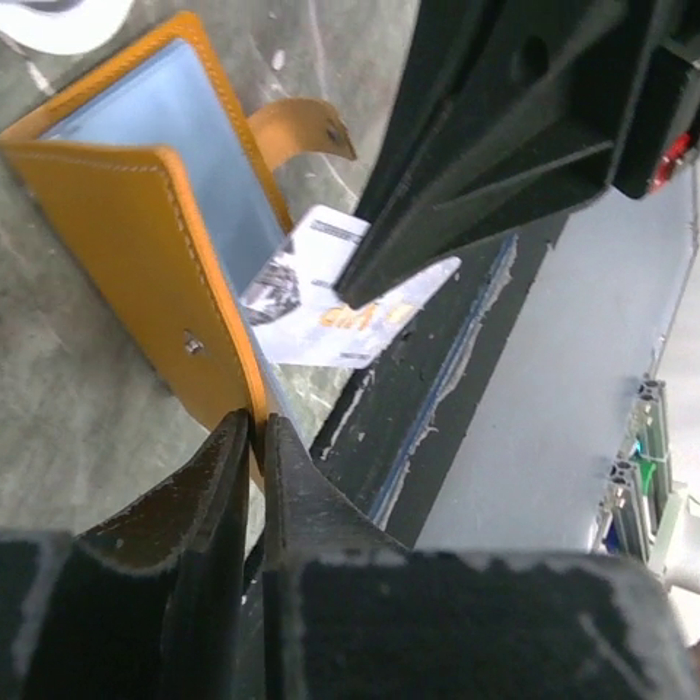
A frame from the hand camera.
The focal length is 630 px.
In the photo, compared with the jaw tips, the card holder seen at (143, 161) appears higher.
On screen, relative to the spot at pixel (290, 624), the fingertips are higher.
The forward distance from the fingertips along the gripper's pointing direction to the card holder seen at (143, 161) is 2.4 cm.
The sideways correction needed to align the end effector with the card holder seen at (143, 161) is 2.1 cm left.
